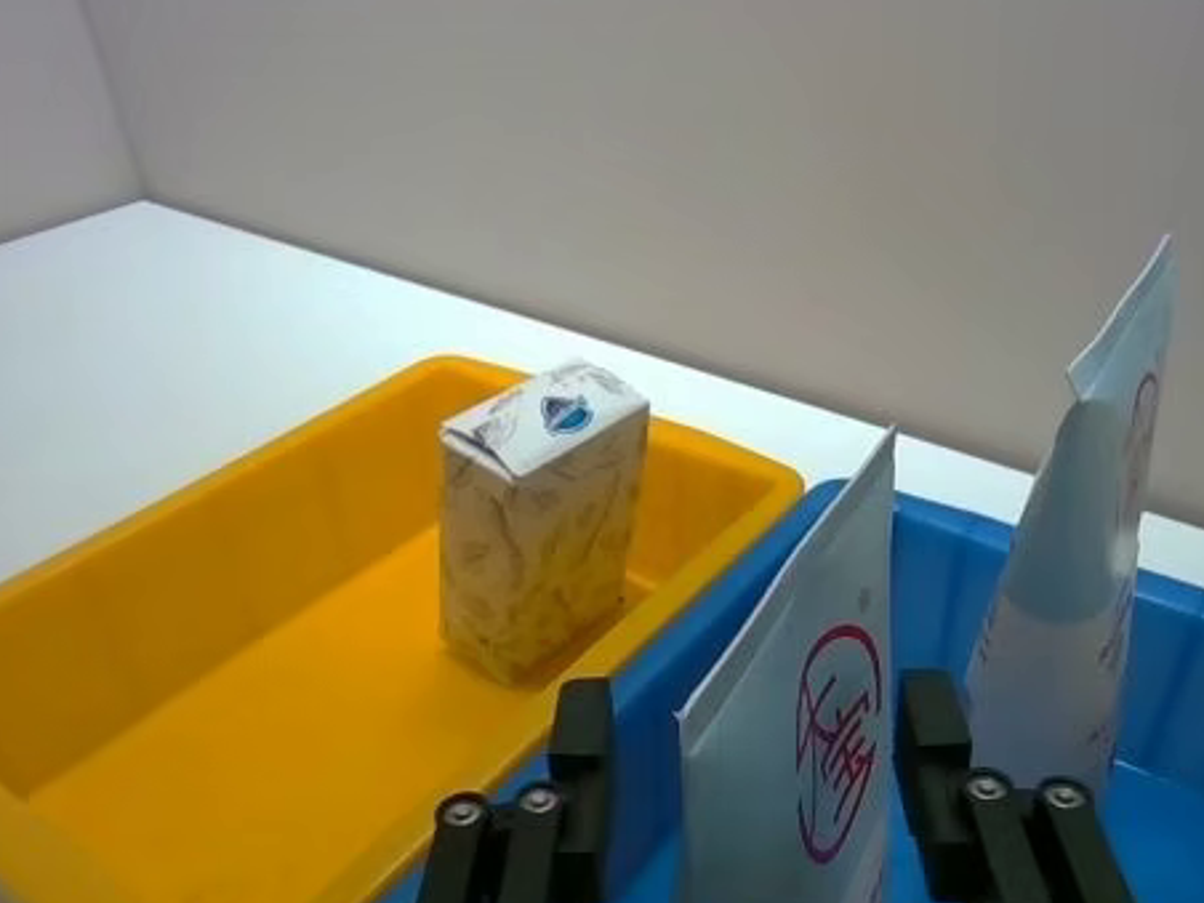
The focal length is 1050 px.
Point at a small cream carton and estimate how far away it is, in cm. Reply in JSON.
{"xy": [542, 462], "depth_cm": 29.1}
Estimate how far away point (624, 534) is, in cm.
34.8
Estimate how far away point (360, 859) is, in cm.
22.0
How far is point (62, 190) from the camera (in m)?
0.709
